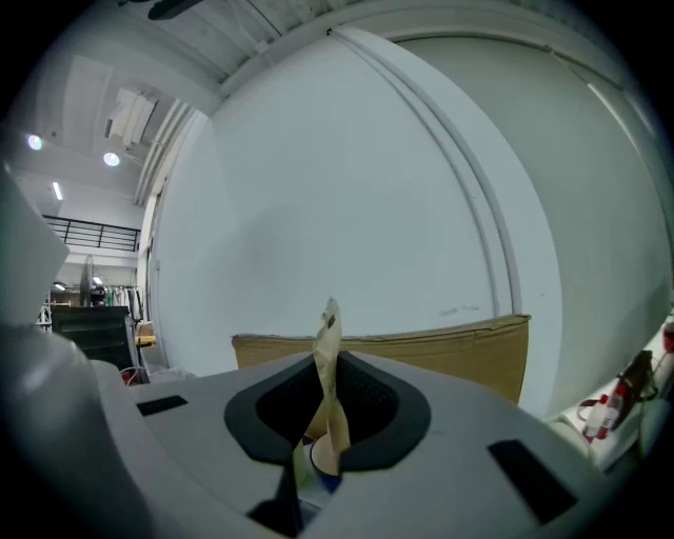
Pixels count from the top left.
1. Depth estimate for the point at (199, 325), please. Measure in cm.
50 cm
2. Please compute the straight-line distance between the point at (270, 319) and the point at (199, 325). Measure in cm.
44 cm
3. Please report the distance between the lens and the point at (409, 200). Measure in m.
0.25 m
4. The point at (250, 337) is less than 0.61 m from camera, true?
yes
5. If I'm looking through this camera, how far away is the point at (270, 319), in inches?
13 in
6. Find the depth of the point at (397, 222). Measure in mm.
253 mm
